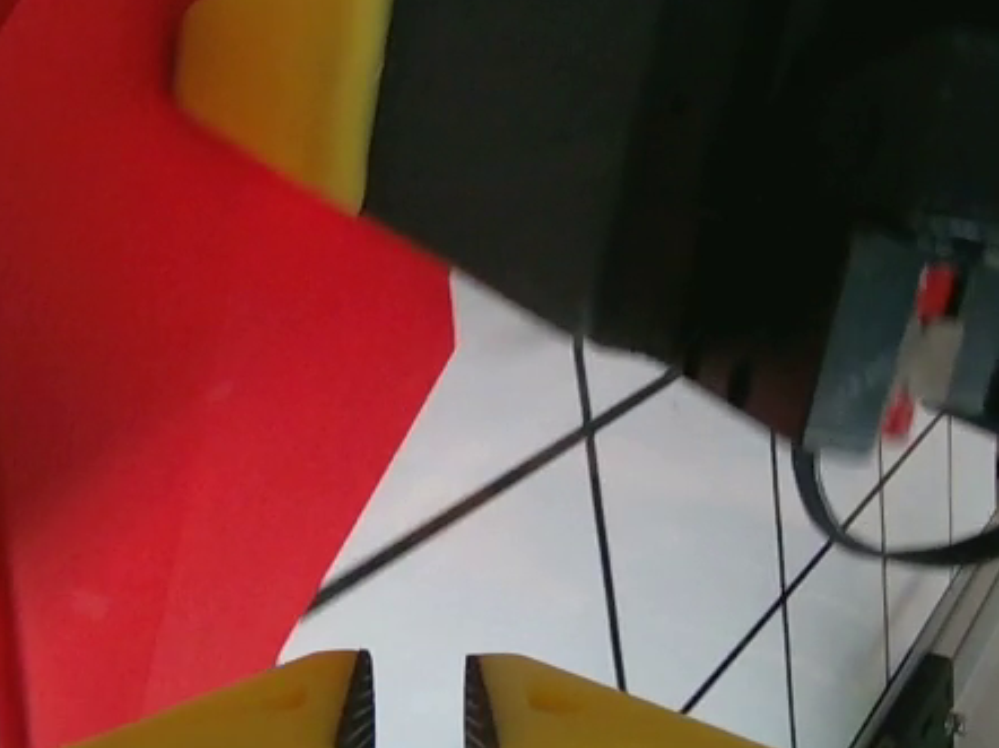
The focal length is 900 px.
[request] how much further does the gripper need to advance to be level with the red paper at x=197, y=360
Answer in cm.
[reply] Close to 5.6 centimeters.
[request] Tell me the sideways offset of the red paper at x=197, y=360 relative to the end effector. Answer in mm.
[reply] Probably 34 millimeters to the left.
